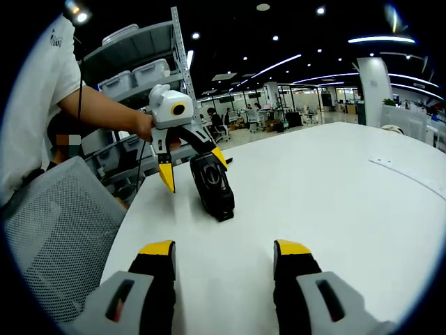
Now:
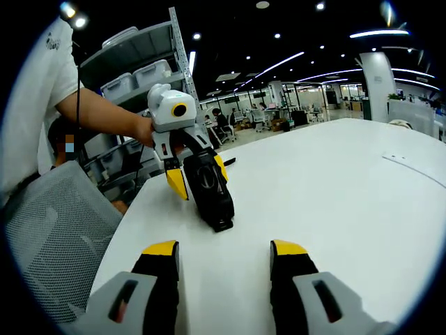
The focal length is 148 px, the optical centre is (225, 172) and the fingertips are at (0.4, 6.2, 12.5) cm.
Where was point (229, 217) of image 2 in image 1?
[231, 209]
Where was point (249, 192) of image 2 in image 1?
[247, 190]
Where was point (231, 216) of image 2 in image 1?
[232, 209]
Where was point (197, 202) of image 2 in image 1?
[202, 197]
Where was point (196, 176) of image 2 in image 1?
[203, 173]
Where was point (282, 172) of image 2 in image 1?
[277, 172]
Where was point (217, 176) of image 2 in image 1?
[221, 173]
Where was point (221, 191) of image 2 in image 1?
[224, 187]
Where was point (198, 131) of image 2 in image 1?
[196, 127]
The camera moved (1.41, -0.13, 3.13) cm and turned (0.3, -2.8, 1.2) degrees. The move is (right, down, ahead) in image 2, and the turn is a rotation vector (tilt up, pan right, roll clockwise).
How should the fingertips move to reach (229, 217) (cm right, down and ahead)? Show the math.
Match in image 1: (231, 209)
Lens distortion: small
Corrected for the turn = (231, 209) rotated by (-0.3, 2.8, -1.2) degrees = (239, 210)
Disparity in x = 239 − 229 = 10 px
Pixels from centre = 239 − 225 = 14 px
Depth = (focal length × move right − pixels from centre × move ahead) / disparity = (148 × 1.41 − 14 × 3.13) / 10 = (208.68 − 43.82) / 10 = 164.86 / 10 = 16.5 cm
Right of the camera ≈ 0.4 cm
Down from the camera ≈ 5.3 cm
Offset = (right, down, depth) − fingertips = (0.4, 5.3, 16.5) − (0.4, 6.2, 12.5) = (0.0, -0.9, 4.0) cm
Would the fingertips close on that exact spot? no
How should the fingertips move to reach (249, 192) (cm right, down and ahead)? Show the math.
Match in image 1: (247, 190)
Lens distortion: small
Corrected for the turn = (247, 190) rotated by (-0.3, 2.8, -1.2) degrees = (255, 190)
Disparity in x = 255 − 249 = 6 px, too small to triangulate
Estimated depth ≈ 23.3 cm
Right of the camera ≈ 3.9 cm
Down from the camera ≈ 3.3 cm
Offset = (right, down, depth) − fingertips = (3.9, 3.3, 23.3) − (0.4, 6.2, 12.5) = (3.5, -2.9, 10.8) cm
Would the fingertips close on that exact spot? no
